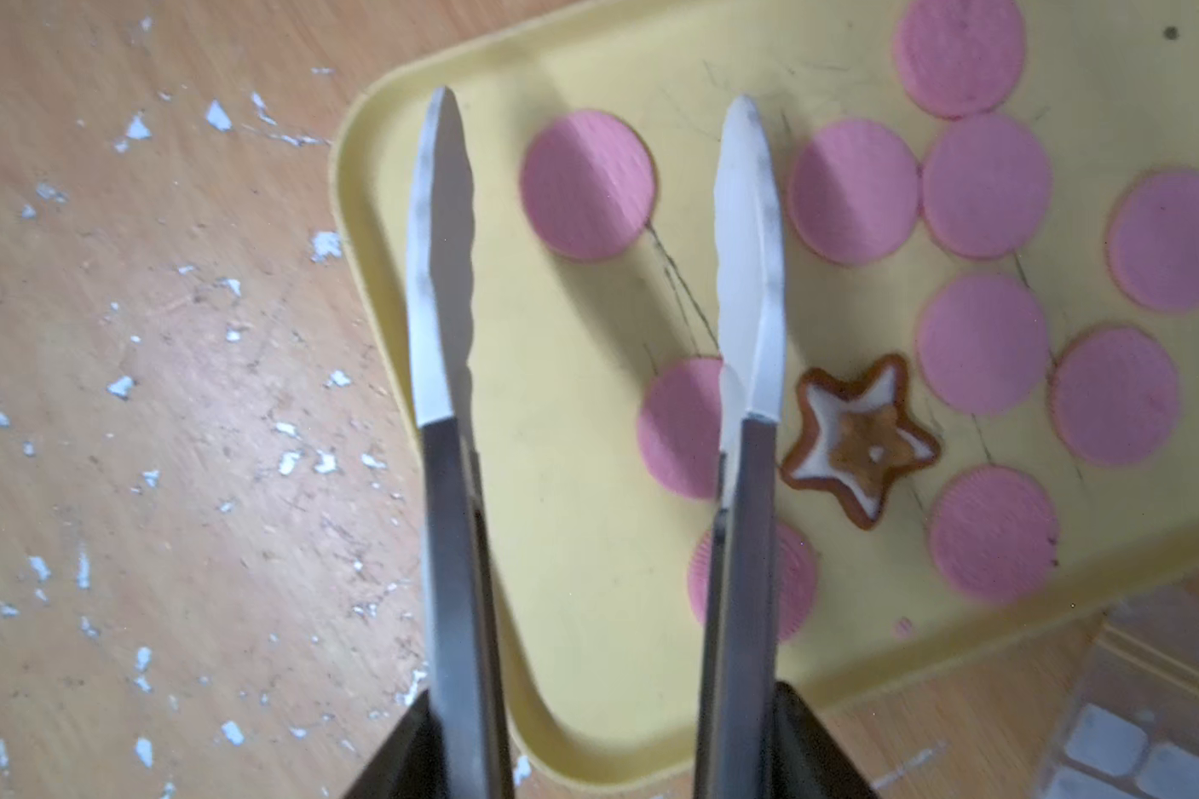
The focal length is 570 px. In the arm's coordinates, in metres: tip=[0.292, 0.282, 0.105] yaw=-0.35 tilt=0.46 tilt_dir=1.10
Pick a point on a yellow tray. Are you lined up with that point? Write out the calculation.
Yellow tray: at (561, 573)
Spot straight below the gripper: (578, 551)
Offset right in the picture ≈ -0.006 m
Offset up in the picture ≈ -0.007 m
Picture right, in the arm's axes = (cos(yaw), sin(yaw)) = (cos(-0.35), sin(-0.35)) = (0.939, -0.343)
Picture up, in the arm's axes = (-sin(yaw), cos(yaw)) = (0.343, 0.939)
Move = offset right × picture right + offset up × picture up = -0.006 × (0.939, -0.343) + (-0.007) × (0.343, 0.939) = (-0.008, -0.005) m
Goal = tip + move = (0.292, 0.282) + (-0.008, -0.005) = (0.284, 0.277) m
Distance to move = √((-0.008)² + (-0.005)²) = 0.009 m
Lined up (within 0.02 m)? 0.009 < 0.02, so yes
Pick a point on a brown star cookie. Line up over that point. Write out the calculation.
Brown star cookie: at (862, 438)
Spot straight below the gripper: (578, 551)
Offset right in the picture ≈ 0.086 m
Offset up in the picture ≈ 0.036 m
Picture right, in the arm's axes = (cos(yaw), sin(yaw)) = (cos(-0.35), sin(-0.35)) = (0.939, -0.343)
Picture up, in the arm's axes = (-sin(yaw), cos(yaw)) = (0.343, 0.939)
Move = offset right × picture right + offset up × picture up = 0.086 × (0.939, -0.343) + 0.036 × (0.343, 0.939) = (0.093, 0.004) m
Goal = tip + move = (0.292, 0.282) + (0.093, 0.004) = (0.385, 0.286) m
Distance to move = √(0.093² + 0.004²) = 0.093 m
Lined up to begin with (within 0.02 m)? 0.093 ≥ 0.02, so no
